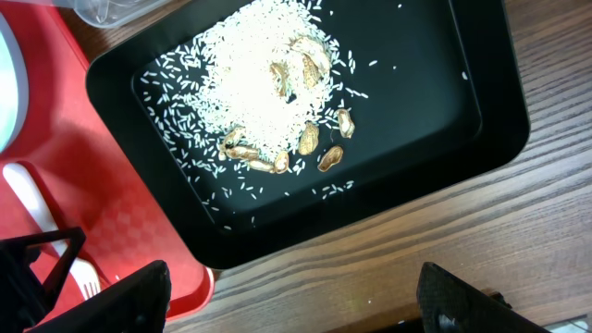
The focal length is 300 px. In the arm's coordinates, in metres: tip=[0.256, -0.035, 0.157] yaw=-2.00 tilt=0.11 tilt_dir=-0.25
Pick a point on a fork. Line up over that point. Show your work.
Fork: at (17, 176)
Spot straight below the gripper: (298, 146)
Offset right in the image ≈ -0.251 m
Offset up in the image ≈ -0.030 m
Image right, in the arm's axes = (cos(yaw), sin(yaw)) = (cos(-2.00), sin(-2.00)) = (-0.416, -0.909)
Image up, in the arm's axes = (-sin(yaw), cos(yaw)) = (0.909, -0.416)
Move = offset right × image right + offset up × image up = -0.251 × (-0.416, -0.909) + (-0.030) × (0.909, -0.416) = (0.077, 0.241) m
Target = tip + move = (0.256, -0.035) + (0.077, 0.241) = (0.333, 0.206) m
Length of the move = √(0.077² + 0.241²) = 0.253 m
Lined up before moving (within 0.02 m)? 0.253 ≥ 0.02, so no
